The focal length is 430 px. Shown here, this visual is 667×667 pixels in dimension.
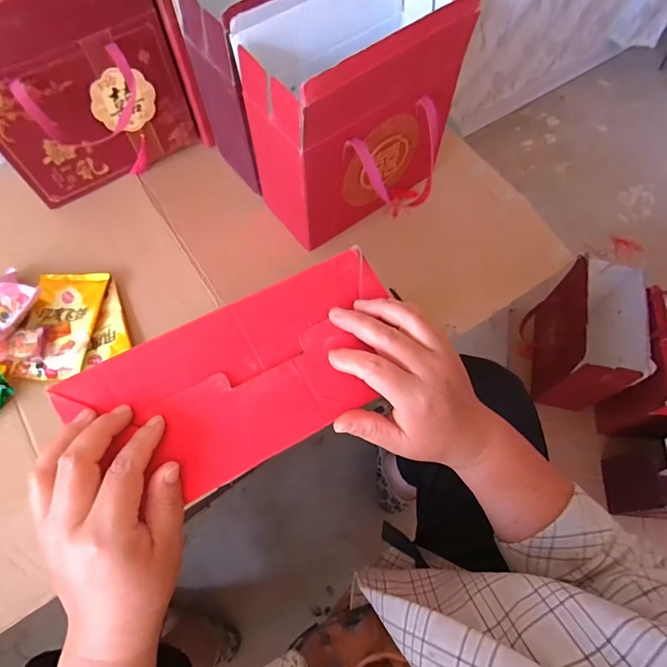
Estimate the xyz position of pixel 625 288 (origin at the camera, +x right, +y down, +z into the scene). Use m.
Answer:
(0.598, -0.090, 0.869)

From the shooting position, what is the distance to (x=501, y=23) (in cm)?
110.5

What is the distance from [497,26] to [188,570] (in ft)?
4.82

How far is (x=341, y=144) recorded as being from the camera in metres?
0.53

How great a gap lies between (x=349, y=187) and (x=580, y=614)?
534 mm

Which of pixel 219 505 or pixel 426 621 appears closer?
pixel 426 621

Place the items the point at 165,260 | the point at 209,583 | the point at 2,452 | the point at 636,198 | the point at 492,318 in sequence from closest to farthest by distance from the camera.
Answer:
the point at 2,452
the point at 165,260
the point at 209,583
the point at 492,318
the point at 636,198

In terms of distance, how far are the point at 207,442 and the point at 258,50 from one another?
443mm

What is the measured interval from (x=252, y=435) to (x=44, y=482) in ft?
0.44

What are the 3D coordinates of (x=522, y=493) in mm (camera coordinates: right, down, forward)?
(160, 136, 353)

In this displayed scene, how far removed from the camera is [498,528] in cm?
38.6

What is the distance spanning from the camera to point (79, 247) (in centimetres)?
64.0

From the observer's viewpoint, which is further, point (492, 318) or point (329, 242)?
point (492, 318)

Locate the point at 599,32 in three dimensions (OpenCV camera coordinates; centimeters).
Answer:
(83.5, -93.7, 137.7)

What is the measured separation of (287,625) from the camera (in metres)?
0.83

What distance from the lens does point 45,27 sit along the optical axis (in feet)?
1.70

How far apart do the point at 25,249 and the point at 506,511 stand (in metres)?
0.72

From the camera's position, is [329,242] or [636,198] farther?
[636,198]

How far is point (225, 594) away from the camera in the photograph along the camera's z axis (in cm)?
86.9

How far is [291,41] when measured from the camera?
530 mm

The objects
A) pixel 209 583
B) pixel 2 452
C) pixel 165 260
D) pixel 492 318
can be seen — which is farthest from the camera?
pixel 492 318

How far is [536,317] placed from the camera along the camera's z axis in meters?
1.05

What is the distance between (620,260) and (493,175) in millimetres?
742
